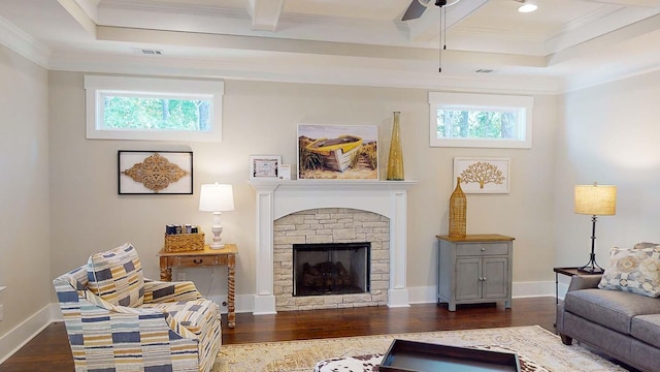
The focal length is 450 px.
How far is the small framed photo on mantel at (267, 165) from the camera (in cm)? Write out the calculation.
Edges: (249, 163), (281, 163)
Actual size ≈ 34.0 cm
Size in the image = 281 - 249 = 32 px
Distance from the camera = focal length × actual size / size in the image = 450 × 34.0 / 32 = 478.1 cm
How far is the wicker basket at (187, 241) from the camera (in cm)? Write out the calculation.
Edges: (164, 244), (205, 241)
Actual size ≈ 39.3 cm
Size in the image = √((205 - 164)² + (244 - 241)²) = 41 px
Distance from the camera = focal length × actual size / size in the image = 450 × 39.3 / 41 = 431.3 cm
